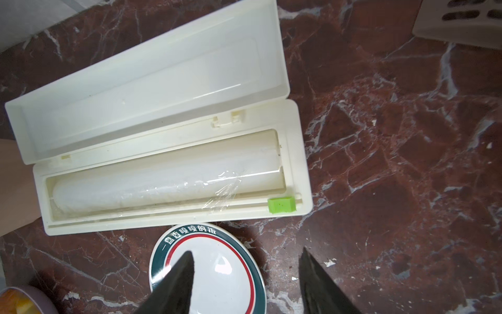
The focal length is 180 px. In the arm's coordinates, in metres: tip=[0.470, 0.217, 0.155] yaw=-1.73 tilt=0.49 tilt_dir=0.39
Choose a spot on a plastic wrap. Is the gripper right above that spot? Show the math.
Plastic wrap: at (225, 187)
Spot straight below the gripper: (265, 215)
Gap right in the image: about -0.039 m
Gap up in the image: about 0.021 m
Image right, in the arm's axes = (cos(yaw), sin(yaw)) = (cos(-1.73), sin(-1.73)) = (-0.159, -0.987)
Image up, in the arm's axes = (-sin(yaw), cos(yaw)) = (0.987, -0.159)
Move = gap right * image right + gap up * image up = -0.039 * (-0.159, -0.987) + 0.021 * (0.987, -0.159) = (0.027, 0.035) m
Goal = tip + move = (0.470, 0.217) + (0.027, 0.035) = (0.497, 0.252) m
Length of the move = sqrt(0.027^2 + 0.035^2) = 0.044 m
Lined up (within 0.02 m)? 0.044 >= 0.02, so no
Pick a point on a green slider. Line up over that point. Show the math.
Green slider: at (281, 204)
Spot straight below the gripper: (265, 215)
Gap right in the image: about 0.014 m
Gap up in the image: about 0.012 m
Image right, in the arm's axes = (cos(yaw), sin(yaw)) = (cos(-1.73), sin(-1.73)) = (-0.159, -0.987)
Image up, in the arm's axes = (-sin(yaw), cos(yaw)) = (0.987, -0.159)
Move = gap right * image right + gap up * image up = 0.014 * (-0.159, -0.987) + 0.012 * (0.987, -0.159) = (0.010, -0.016) m
Goal = tip + move = (0.470, 0.217) + (0.010, -0.016) = (0.480, 0.201) m
Length of the move = sqrt(0.010^2 + (-0.016)^2) = 0.019 m
Lined up before moving (within 0.02 m)? 0.019 < 0.02, so yes
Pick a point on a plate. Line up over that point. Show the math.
Plate: at (222, 282)
Spot straight below the gripper: (265, 215)
Gap right in the image: about -0.074 m
Gap up in the image: about -0.128 m
Image right, in the arm's axes = (cos(yaw), sin(yaw)) = (cos(-1.73), sin(-1.73)) = (-0.159, -0.987)
Image up, in the arm's axes = (-sin(yaw), cos(yaw)) = (0.987, -0.159)
Move = gap right * image right + gap up * image up = -0.074 * (-0.159, -0.987) + (-0.128) * (0.987, -0.159) = (-0.115, 0.093) m
Goal = tip + move = (0.470, 0.217) + (-0.115, 0.093) = (0.355, 0.310) m
Length of the move = sqrt((-0.115)^2 + 0.093^2) = 0.148 m
Lined up before moving (within 0.02 m)? 0.148 >= 0.02, so no
